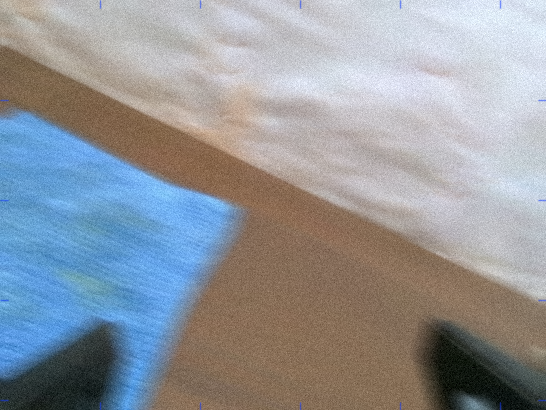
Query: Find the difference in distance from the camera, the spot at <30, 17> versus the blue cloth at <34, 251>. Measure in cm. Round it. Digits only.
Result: 29
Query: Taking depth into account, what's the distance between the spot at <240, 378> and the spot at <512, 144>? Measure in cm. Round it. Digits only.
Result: 54
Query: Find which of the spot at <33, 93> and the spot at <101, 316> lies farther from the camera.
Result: spot at <33, 93>
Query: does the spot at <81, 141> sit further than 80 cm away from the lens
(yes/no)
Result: no
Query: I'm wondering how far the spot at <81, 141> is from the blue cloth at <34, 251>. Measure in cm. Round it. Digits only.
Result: 20
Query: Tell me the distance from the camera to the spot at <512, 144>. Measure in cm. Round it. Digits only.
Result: 57
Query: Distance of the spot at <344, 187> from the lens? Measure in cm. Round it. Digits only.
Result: 63
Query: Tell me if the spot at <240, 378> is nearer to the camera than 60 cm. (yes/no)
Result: yes
